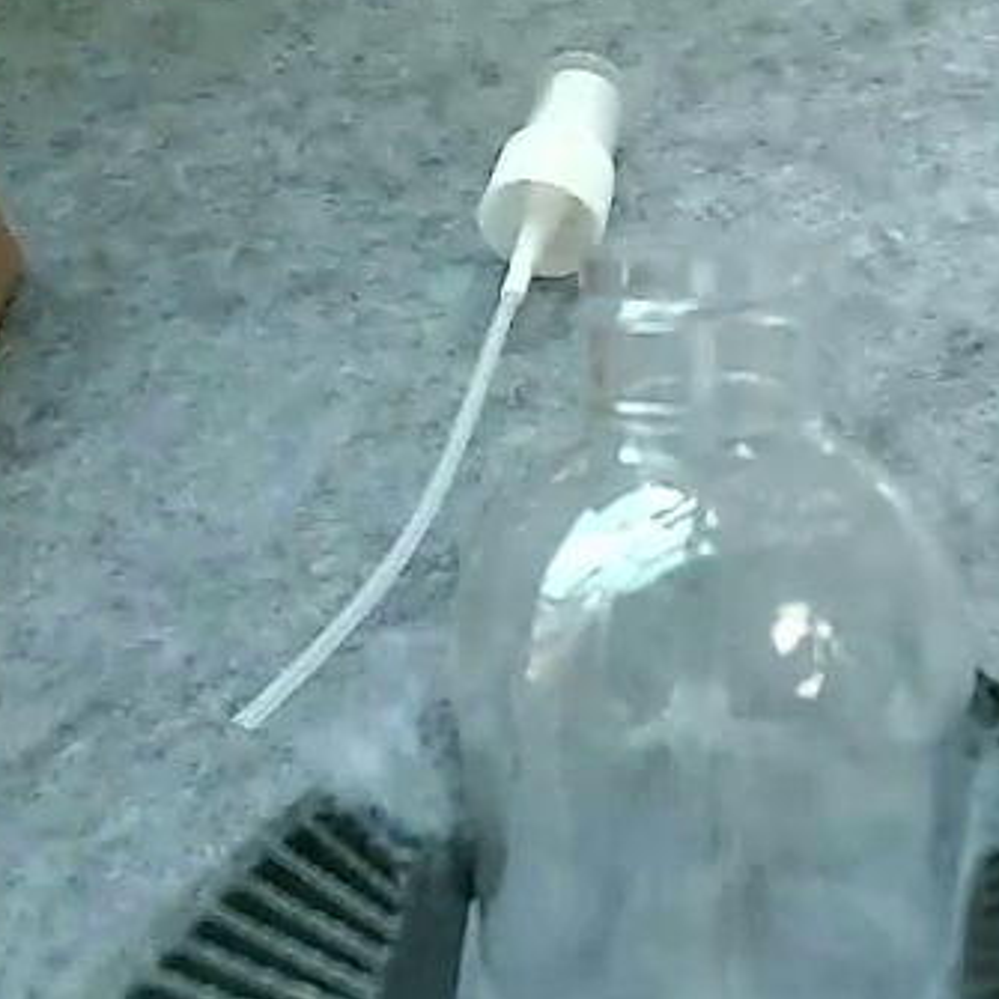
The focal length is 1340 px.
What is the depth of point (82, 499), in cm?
23.1
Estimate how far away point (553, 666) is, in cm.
9.6
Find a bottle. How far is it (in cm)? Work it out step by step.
Location: (714, 666)
Edge pixels: (463, 751), (955, 751)
Apparent size = 955 - 463 = 492 px
Actual size: about 3.8 cm
Depth = focal length * actual size / apparent size = 1340 * 3.8 / 492 = 10.3 cm
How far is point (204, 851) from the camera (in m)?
0.195
